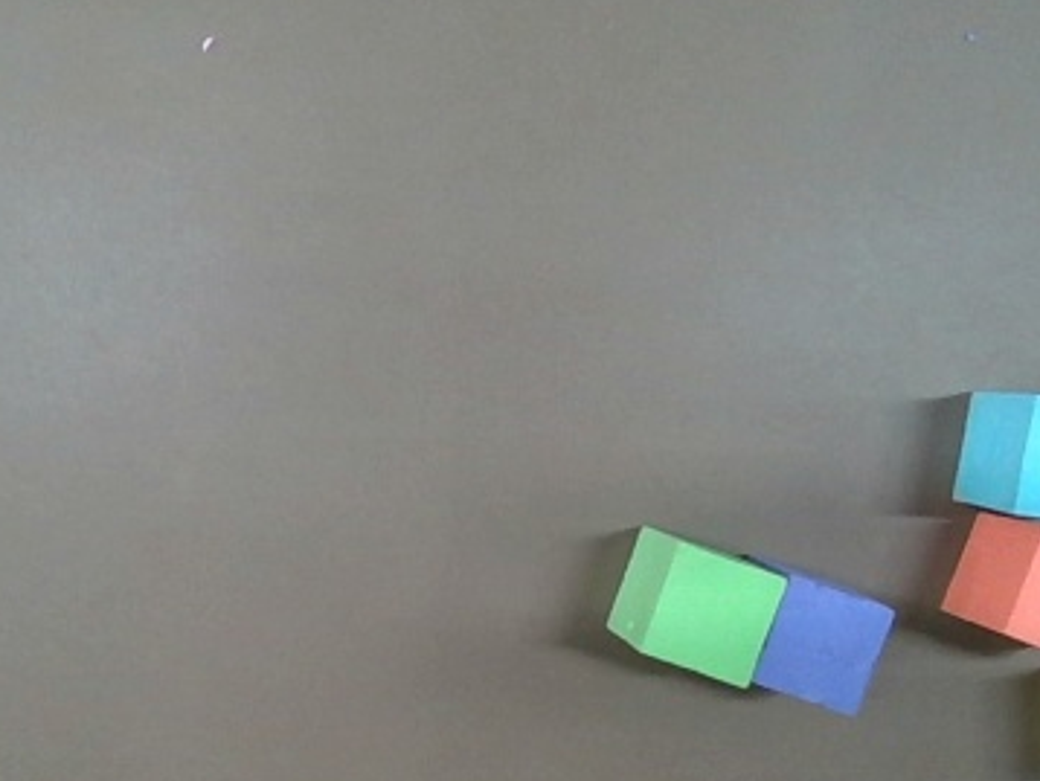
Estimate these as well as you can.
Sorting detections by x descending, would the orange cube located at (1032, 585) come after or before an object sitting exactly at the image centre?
Before
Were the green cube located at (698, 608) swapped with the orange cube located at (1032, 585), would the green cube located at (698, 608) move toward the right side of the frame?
Yes
